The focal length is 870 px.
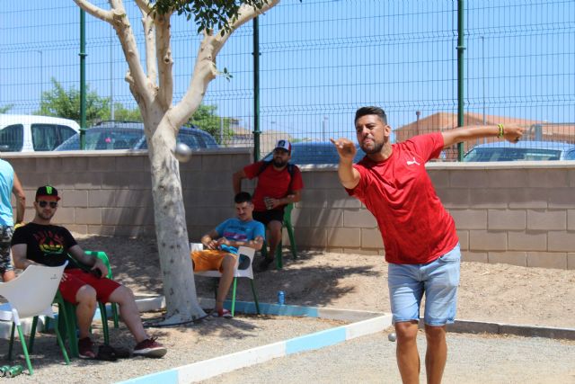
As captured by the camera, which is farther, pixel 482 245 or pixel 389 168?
pixel 482 245

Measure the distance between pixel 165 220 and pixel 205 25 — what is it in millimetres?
1958

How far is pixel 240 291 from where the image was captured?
417 inches

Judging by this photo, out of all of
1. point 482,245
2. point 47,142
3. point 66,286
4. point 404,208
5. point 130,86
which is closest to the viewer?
point 404,208

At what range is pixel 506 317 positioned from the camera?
921 cm

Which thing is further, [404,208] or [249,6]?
[249,6]

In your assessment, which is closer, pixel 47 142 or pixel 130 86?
pixel 130 86

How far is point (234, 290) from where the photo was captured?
9102 millimetres

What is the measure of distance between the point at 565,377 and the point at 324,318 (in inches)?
123

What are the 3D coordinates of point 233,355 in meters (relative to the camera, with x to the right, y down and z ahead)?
(-0.44, 1.33, 7.10)

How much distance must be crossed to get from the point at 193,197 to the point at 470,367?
6.17m

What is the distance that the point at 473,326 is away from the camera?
885 cm

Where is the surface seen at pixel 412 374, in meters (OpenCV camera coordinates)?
(0.78, 1.14, 5.45)

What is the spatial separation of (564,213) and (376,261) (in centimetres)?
244

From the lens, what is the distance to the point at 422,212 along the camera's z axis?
17.9ft

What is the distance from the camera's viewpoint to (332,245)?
468 inches

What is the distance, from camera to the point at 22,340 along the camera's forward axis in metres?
6.47

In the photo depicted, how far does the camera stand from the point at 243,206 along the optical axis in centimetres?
957

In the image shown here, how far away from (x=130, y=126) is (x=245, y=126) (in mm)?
2269

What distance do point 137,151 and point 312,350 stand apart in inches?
231

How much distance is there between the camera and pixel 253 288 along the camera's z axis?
9.26 metres

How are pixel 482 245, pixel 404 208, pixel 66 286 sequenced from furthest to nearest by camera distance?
pixel 482 245 > pixel 66 286 > pixel 404 208

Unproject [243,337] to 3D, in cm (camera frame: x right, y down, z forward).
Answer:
(-41, 138, 824)
